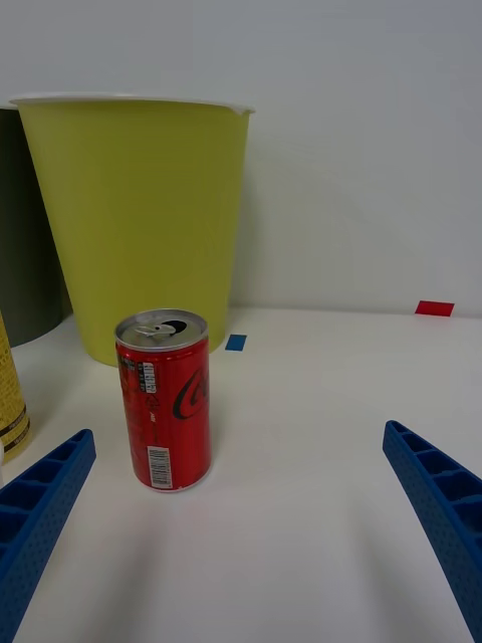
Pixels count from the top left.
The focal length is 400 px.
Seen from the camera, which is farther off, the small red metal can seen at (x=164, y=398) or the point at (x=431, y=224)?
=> The point at (x=431, y=224) is more distant.
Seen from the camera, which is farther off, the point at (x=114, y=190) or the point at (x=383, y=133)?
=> The point at (x=383, y=133) is more distant.
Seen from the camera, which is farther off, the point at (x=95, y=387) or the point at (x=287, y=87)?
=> The point at (x=287, y=87) is more distant.
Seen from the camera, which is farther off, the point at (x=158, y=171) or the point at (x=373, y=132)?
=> The point at (x=373, y=132) is more distant.
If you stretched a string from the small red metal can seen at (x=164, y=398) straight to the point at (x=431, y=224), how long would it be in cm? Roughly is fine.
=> approx 40 cm
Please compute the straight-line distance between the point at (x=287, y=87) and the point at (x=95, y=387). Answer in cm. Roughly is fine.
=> They're about 36 cm apart.
